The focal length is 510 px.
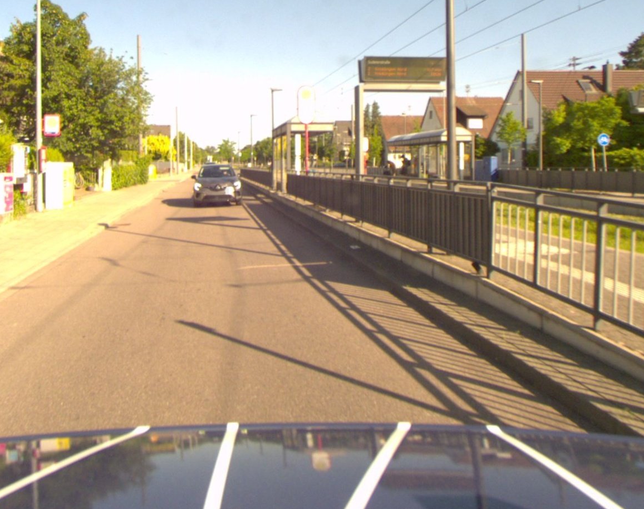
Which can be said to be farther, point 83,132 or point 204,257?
point 83,132

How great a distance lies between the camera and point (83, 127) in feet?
74.3

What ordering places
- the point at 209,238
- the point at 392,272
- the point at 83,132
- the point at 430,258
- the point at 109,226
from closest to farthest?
the point at 430,258 < the point at 392,272 < the point at 209,238 < the point at 109,226 < the point at 83,132

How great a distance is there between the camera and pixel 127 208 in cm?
1757

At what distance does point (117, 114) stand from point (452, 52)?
1936 cm

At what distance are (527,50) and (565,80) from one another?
37.7 feet

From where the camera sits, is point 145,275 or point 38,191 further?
point 38,191

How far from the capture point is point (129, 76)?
22.4m

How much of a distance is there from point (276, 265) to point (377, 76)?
4.17m

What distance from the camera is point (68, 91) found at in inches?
791

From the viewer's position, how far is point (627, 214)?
1546 centimetres

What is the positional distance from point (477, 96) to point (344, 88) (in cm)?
3651

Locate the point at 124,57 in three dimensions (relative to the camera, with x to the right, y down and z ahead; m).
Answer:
(-9.82, -9.65, 22.72)

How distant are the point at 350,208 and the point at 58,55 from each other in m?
19.1

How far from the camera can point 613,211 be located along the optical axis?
1592 cm

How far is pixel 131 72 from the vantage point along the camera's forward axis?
23.6 m

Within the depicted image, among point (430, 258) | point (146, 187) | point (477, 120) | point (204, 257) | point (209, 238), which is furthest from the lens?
point (477, 120)

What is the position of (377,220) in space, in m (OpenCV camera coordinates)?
(0.82, -0.59, 8.62)

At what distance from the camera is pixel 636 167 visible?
30.9 metres

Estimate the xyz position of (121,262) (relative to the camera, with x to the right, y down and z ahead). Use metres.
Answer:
(-3.61, 0.17, 8.64)

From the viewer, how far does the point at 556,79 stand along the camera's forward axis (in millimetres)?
47765

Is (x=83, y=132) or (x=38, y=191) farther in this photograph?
(x=83, y=132)

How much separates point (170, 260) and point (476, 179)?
72.2 feet
